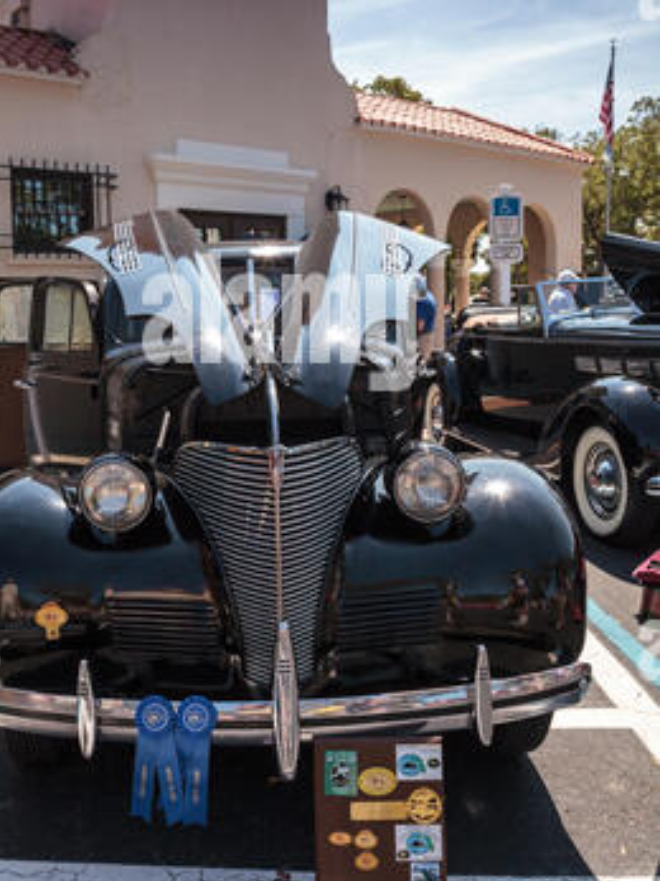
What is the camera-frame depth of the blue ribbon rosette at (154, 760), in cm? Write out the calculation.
Edges: (150, 697), (150, 820)
Real size across the line of sight ≈ 31.8 cm
Size in the image = 820 - 697 = 123 px
Focal length ≈ 860 px
Distance from the camera = focal length × real size / size in the image = 860 × 31.8 / 123 = 222.3 cm
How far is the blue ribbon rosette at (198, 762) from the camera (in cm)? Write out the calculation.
Edges: (198, 697), (186, 825)
Real size across the line of sight ≈ 33.1 cm
Size in the image = √((198 - 186)² + (825 - 697)²) = 129 px
Distance from the camera = focal length × real size / size in the image = 860 × 33.1 / 129 = 220.7 cm
